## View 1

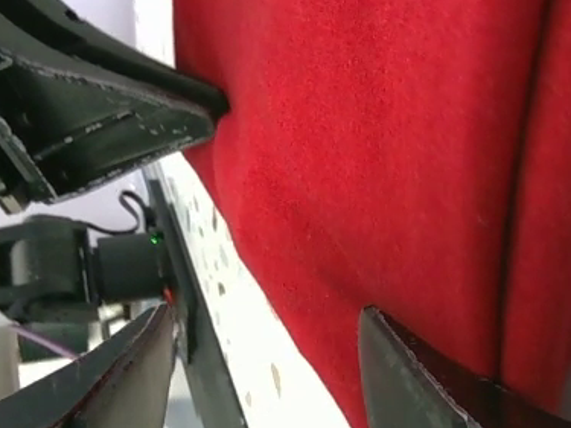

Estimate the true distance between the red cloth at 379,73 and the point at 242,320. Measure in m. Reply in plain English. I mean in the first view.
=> Around 0.240 m.
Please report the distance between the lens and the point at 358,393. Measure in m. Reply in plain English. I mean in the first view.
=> Roughly 0.154 m from the viewpoint.
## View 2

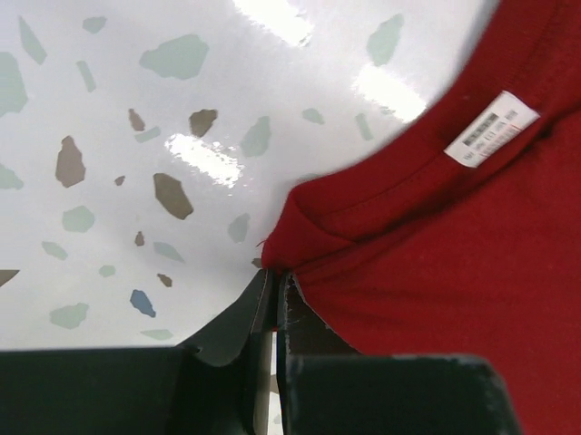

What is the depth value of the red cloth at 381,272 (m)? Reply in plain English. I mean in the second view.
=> I'd say 0.146 m.
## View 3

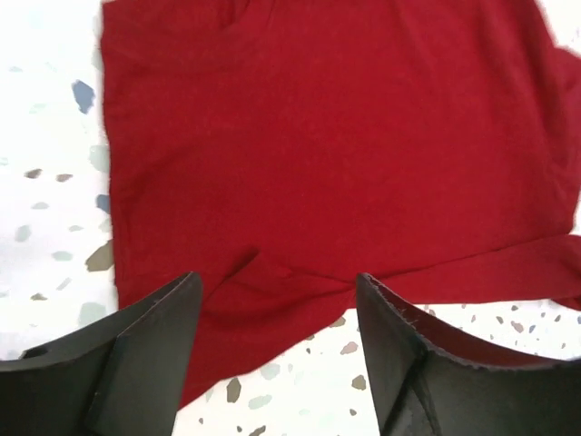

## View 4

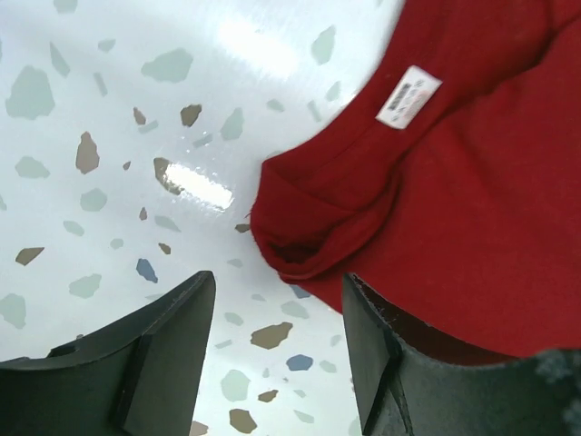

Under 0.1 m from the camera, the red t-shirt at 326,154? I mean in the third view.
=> No
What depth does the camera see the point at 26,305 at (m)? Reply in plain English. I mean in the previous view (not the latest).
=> 0.223 m or so.
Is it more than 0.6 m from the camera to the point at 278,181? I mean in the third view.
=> No
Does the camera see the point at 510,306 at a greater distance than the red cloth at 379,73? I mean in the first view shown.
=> No
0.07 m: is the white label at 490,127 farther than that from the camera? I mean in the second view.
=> Yes
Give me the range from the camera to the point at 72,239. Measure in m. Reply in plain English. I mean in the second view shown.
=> It's 0.153 m away.
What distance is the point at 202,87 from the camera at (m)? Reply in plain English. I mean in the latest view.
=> Roughly 0.170 m.
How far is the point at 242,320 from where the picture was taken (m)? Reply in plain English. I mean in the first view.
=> Maybe 0.341 m.
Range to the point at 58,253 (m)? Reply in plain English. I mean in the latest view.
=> Maybe 0.194 m.
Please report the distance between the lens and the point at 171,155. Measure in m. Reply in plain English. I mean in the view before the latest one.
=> Its depth is about 0.259 m.
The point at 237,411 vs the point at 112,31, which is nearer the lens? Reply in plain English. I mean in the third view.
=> That's the point at 112,31.
